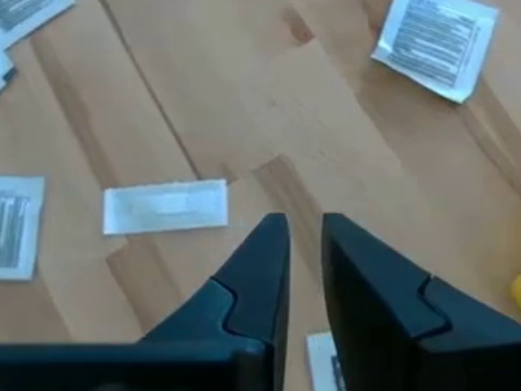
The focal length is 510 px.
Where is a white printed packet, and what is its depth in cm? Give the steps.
Location: (435, 36)
Edges: (385, 22), (484, 58)
Span in pixels = sqrt((484 - 385)**2 + (58 - 22)**2) = 105 px
True span ~ 5.1 cm
Depth = focal length * true span / span in pixels = 510 * 5.1 / 105 = 24.8 cm
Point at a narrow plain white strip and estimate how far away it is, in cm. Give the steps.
Location: (170, 206)
Edges: (104, 212), (225, 202)
Span in pixels = sqrt((225 - 104)**2 + (212 - 202)**2) = 121 px
True span ~ 6.0 cm
Depth = focal length * true span / span in pixels = 510 * 6.0 / 121 = 25.3 cm
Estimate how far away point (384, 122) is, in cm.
24.5
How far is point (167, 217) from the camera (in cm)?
24.2
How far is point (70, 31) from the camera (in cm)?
27.0
